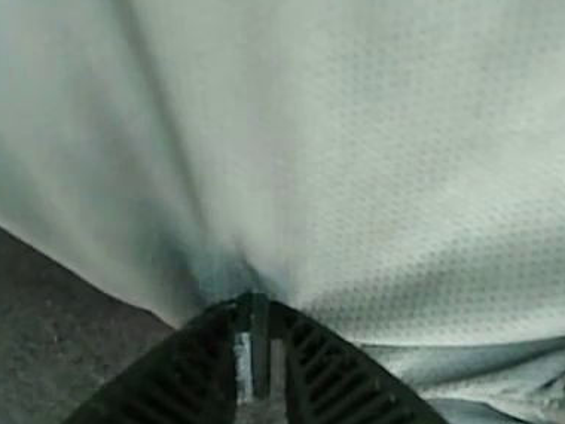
The estimated distance from the grey shirt seen at (x=415, y=88) to the surface at (x=20, y=188) is 0.09 metres.
The actual distance between the surface at (x=512, y=94) and the surface at (x=439, y=27) is close to 0.02 metres.
The depth of the grey shirt seen at (x=415, y=88) is 0.14 metres.
Along the camera's viewing axis, the surface at (x=512, y=94) is 0.14 metres out.
From the lens, the surface at (x=357, y=70) is about 0.14 metres away.
The camera is separated from the surface at (x=27, y=133) by 0.15 metres.
The depth at the surface at (x=20, y=188) is 0.16 metres.
The range from the camera to the surface at (x=320, y=383) is 0.12 metres.
